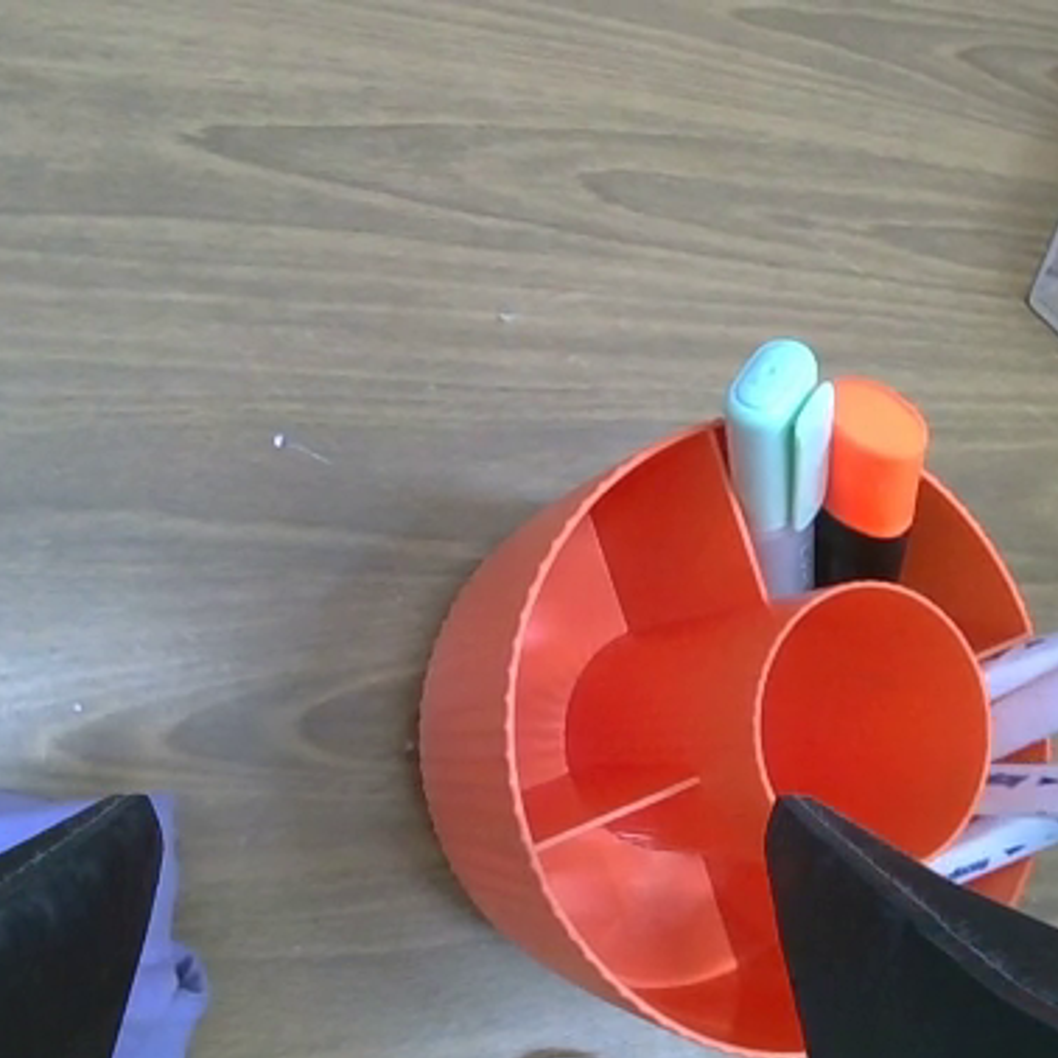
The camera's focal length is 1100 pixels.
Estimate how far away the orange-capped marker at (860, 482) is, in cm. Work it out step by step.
Real span ~ 2.0 cm
Endpoints: (829, 479), (917, 490)
Apparent span = sqrt((917 - 829)**2 + (490 - 479)**2) = 89 px
Distance = focal length * real span / apparent span = 1100 * 2.0 / 89 = 24.7 cm
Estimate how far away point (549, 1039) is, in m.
0.33
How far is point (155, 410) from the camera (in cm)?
29.8
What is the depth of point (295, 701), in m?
0.31
